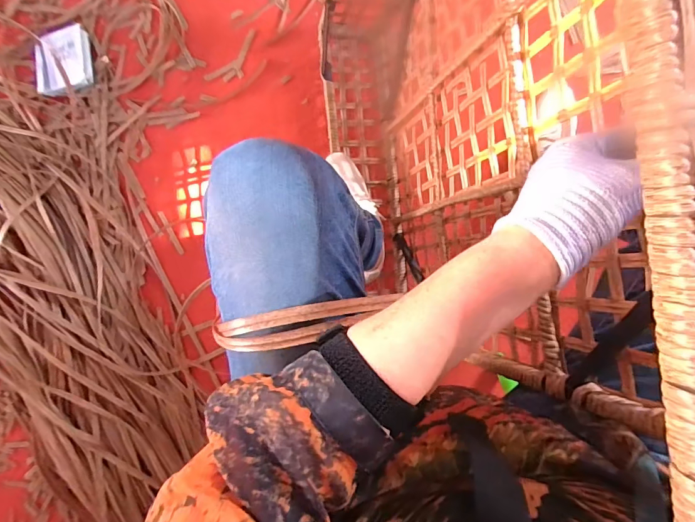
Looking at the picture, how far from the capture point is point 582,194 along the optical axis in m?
0.217

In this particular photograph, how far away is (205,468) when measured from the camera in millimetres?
213

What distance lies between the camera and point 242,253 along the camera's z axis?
0.285 metres

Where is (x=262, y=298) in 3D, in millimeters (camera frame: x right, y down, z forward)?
(-65, 29, 293)

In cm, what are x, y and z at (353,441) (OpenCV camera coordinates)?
(0.4, 10.1, 21.6)

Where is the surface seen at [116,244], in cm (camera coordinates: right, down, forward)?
(-52.6, -3.8, 88.0)

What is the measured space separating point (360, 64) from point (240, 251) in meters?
0.722

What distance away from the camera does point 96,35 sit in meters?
0.870

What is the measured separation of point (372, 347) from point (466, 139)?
42.0 cm

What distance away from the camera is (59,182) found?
880 millimetres

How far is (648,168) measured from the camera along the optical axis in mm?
169

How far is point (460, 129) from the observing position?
0.561m

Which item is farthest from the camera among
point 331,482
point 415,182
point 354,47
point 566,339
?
point 354,47

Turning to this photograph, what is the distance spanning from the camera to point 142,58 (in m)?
0.859

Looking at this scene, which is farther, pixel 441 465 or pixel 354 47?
pixel 354 47

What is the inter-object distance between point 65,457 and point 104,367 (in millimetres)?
209

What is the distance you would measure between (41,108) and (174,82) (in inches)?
12.33

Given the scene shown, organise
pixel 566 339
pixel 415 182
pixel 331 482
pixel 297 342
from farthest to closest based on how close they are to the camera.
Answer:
pixel 415 182, pixel 566 339, pixel 297 342, pixel 331 482

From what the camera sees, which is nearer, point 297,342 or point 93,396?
point 297,342

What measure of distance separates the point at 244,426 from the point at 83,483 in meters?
0.925

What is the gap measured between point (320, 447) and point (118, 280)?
831 millimetres

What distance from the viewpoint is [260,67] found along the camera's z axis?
2.761 feet

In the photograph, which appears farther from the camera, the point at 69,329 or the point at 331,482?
the point at 69,329
